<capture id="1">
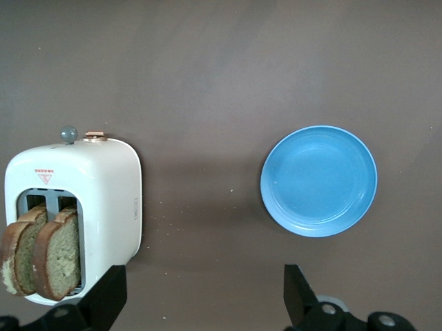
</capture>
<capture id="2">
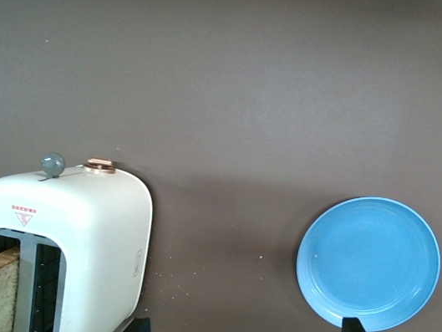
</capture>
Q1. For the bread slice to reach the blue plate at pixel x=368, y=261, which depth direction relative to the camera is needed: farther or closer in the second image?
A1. Farther

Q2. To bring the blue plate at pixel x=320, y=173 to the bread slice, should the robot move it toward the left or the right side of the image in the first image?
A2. Left

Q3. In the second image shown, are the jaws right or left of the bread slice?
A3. Right

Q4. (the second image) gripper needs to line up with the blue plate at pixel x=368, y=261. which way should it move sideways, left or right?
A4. Right

